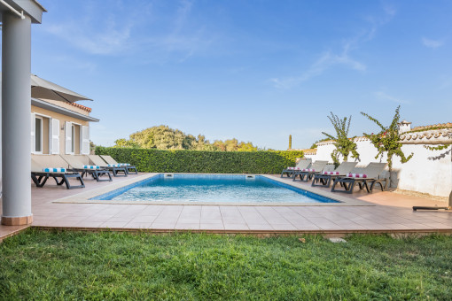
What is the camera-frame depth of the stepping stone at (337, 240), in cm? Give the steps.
Edge pixels: (328, 240), (345, 240)
Physical span across the line of sight ≈ 25.9 cm
Span in pixels = 345 − 328 = 17 px
Focal length ≈ 260 px
Depth = focal length × physical span / span in pixels = 260 × 25.9 / 17 = 396.1 cm
